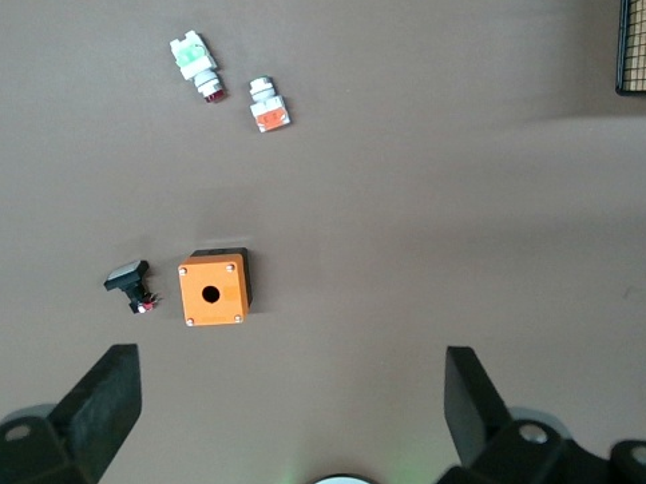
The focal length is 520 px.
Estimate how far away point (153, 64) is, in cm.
64.1
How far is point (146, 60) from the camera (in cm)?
64.1
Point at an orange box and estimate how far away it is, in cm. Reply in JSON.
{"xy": [211, 274], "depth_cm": 61.5}
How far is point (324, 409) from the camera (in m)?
0.70
